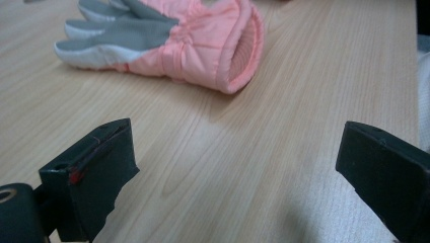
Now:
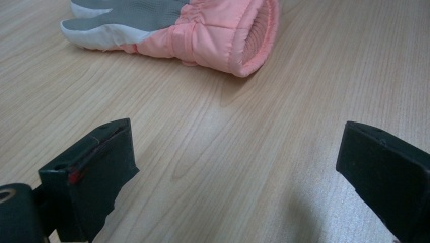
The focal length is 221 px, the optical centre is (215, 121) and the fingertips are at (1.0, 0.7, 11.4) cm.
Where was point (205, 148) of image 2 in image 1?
[194, 164]
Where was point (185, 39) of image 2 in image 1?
[174, 59]
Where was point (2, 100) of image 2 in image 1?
out of view
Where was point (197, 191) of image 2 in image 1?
[186, 207]
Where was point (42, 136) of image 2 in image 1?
[32, 155]
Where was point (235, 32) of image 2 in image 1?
[221, 52]
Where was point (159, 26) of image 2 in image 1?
[150, 46]
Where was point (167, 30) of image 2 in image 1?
[158, 50]
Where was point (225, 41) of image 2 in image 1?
[212, 59]
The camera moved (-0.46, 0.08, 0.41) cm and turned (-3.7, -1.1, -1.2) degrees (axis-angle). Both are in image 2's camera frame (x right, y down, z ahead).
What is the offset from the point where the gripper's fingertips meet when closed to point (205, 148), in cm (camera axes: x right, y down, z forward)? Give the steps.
Match in image 1: (194, 164)
Lens distortion: small
Corrected for the turn = (194, 164) rotated by (3.7, 1.1, 1.2) degrees = (198, 149)
Shift in x = 198 - 205 = -7 px, too small to triangulate
Estimated depth: about 13.8 cm
Right of the camera = (x - centre x) * depth / focal length = (205 - 215) * 13.8 / 221 = -0.6 cm
Down from the camera = (y - centre y) * depth / focal length = (148 - 121) * 13.8 / 221 = 1.7 cm
From the fingertips = (right, down, depth) - fingertips = (-0.6, 1.7, 13.8) - (1.0, 0.7, 11.4) = (-1.6, 1.0, 2.4) cm
Would closing now pinch that exact spot? no
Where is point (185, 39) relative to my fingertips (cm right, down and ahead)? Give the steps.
Match in image 1: (174, 59)
Lens distortion: small
Corrected for the turn = (174, 59) rotated by (3.7, 1.1, 1.2) degrees = (179, 43)
Shift in x = 179 - 185 = -6 px, too small to triangulate
Estimated depth: about 16.1 cm
Right of the camera = (x - centre x) * depth / focal length = (185 - 215) * 16.1 / 221 = -2.2 cm
Down from the camera = (y - centre y) * depth / focal length = (39 - 121) * 16.1 / 221 = -6.0 cm
From the fingertips = (right, down, depth) - fingertips = (-2.2, -6.0, 16.1) - (1.0, 0.7, 11.4) = (-3.2, -6.7, 4.7) cm
Would closing now pinch that exact spot? no
